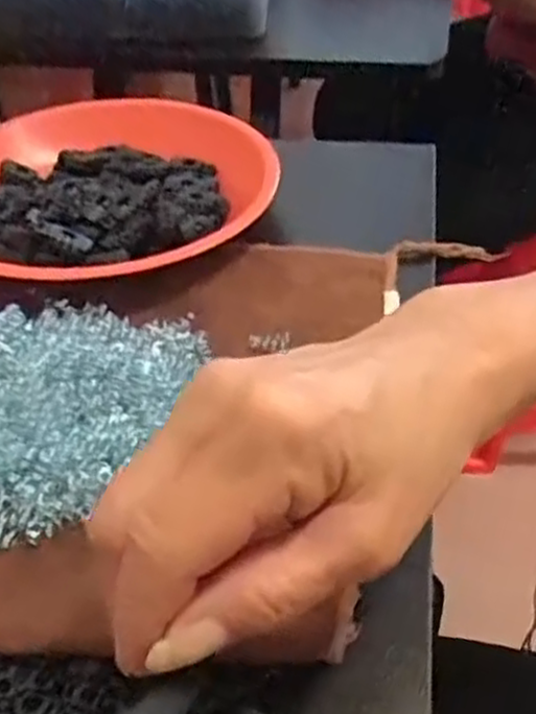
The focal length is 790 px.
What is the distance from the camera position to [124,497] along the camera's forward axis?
21.0cm

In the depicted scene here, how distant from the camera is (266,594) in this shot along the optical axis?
0.664 feet

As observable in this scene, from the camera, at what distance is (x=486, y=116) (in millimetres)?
870

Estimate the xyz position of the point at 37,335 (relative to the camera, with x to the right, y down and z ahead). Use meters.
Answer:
(-0.100, -0.008, 0.365)

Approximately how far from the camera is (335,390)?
20.7cm

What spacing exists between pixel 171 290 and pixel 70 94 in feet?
1.316

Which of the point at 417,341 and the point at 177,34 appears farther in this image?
the point at 177,34

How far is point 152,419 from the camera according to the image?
334mm

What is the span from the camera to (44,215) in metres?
0.432

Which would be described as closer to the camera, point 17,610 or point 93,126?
point 17,610

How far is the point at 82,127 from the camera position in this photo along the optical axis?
51.9cm

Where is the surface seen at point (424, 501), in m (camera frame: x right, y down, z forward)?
(0.043, 0.040, 0.211)

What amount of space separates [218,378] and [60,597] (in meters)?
0.116

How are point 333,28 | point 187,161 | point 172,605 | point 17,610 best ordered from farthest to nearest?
point 333,28 > point 187,161 > point 17,610 > point 172,605

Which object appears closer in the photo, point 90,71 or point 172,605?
point 172,605

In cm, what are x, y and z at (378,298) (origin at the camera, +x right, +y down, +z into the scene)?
(5.8, -3.0, 41.2)

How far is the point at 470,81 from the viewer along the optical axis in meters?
0.843

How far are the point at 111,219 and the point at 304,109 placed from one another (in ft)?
1.093

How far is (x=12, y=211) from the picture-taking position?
1.492 ft

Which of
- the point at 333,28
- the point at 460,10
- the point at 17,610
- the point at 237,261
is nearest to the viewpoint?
the point at 17,610

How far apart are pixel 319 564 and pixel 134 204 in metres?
0.276

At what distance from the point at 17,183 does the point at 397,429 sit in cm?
35.3

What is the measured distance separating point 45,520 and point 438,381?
163mm
